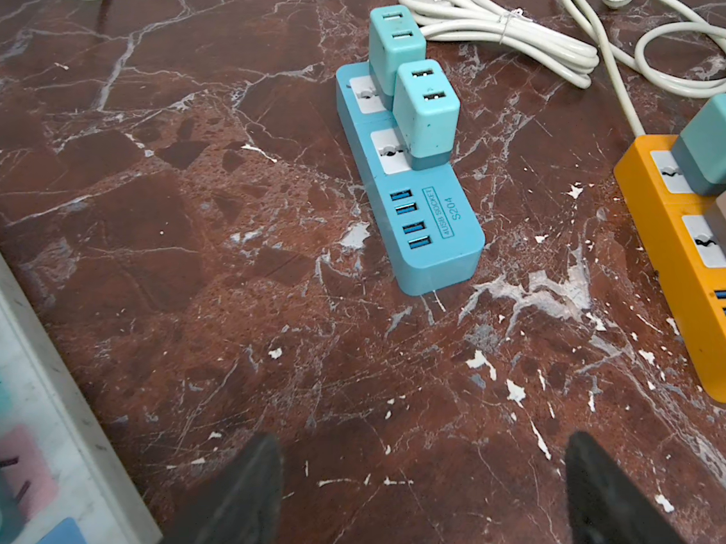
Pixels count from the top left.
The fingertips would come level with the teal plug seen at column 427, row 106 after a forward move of 6.5 in.
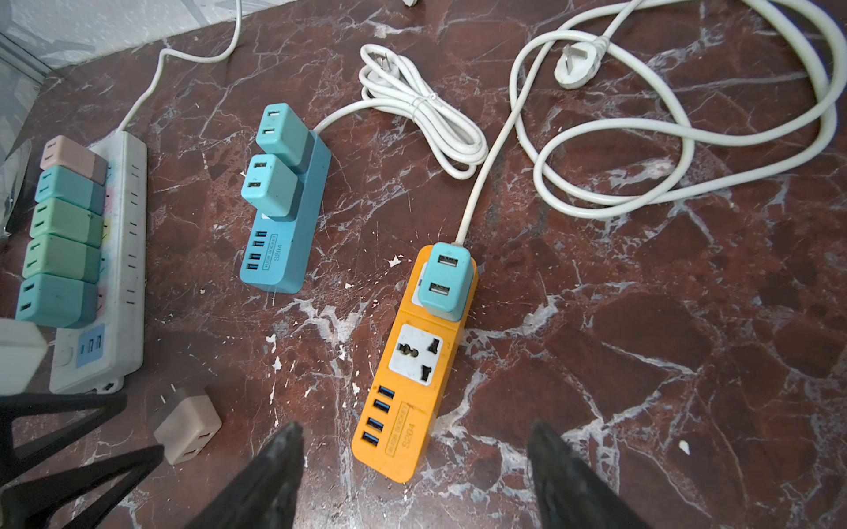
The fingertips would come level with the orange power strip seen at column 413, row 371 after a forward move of 4.1 in.
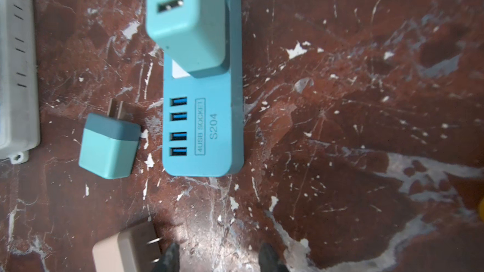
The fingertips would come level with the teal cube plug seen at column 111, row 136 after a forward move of 2.9 in.
